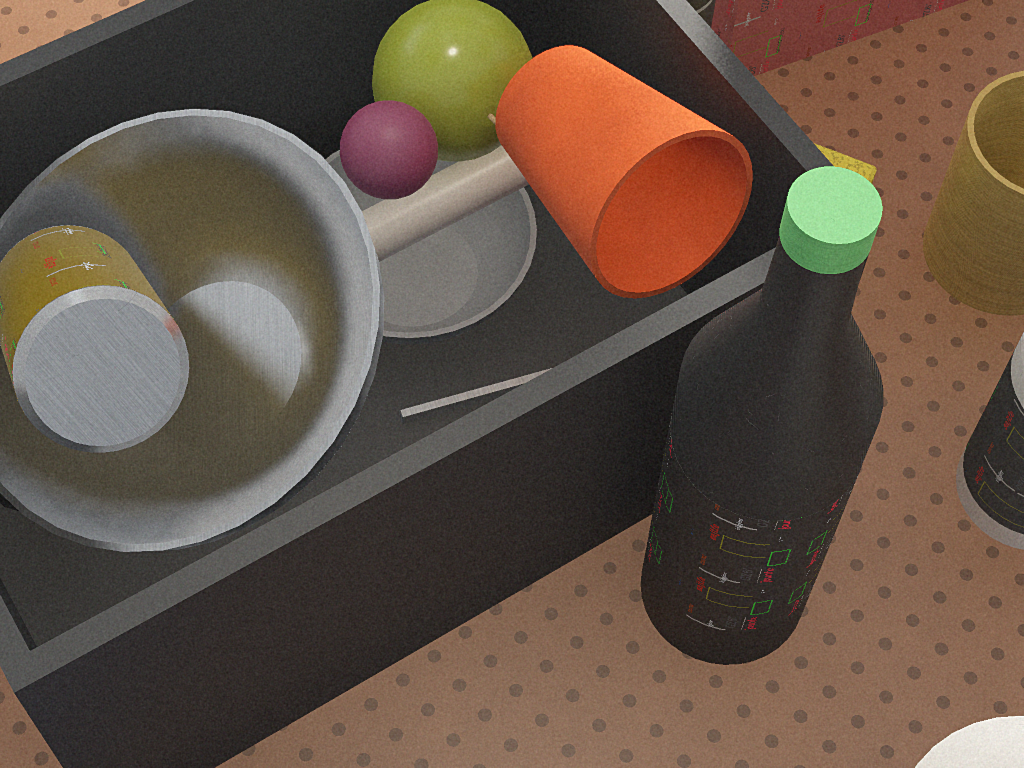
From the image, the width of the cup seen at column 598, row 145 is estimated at 2.8 inches.
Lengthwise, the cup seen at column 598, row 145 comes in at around 4.5 inches.
